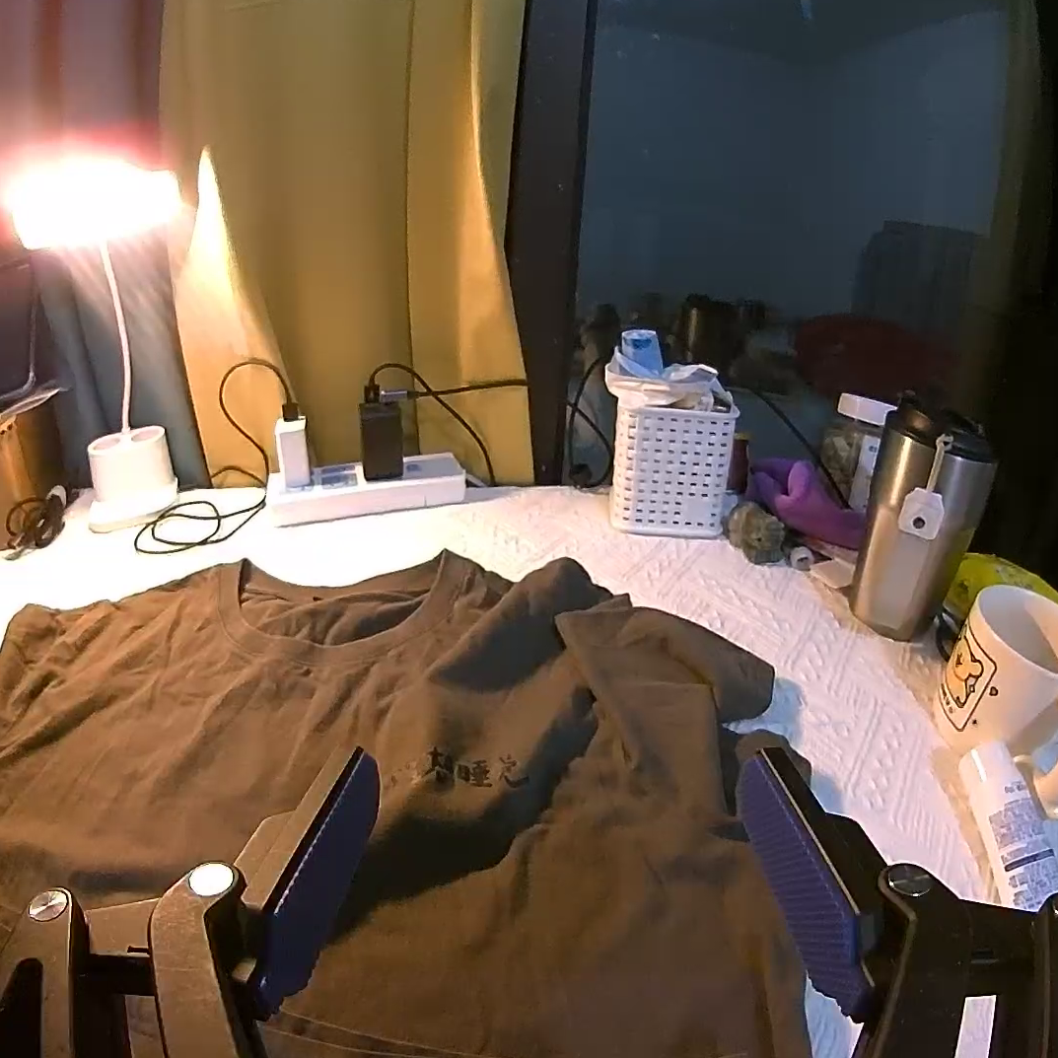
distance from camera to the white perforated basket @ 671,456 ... 48.1 cm
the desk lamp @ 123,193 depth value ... 31.8 cm
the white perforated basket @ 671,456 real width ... 9.4 cm
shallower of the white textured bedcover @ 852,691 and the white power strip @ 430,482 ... the white textured bedcover
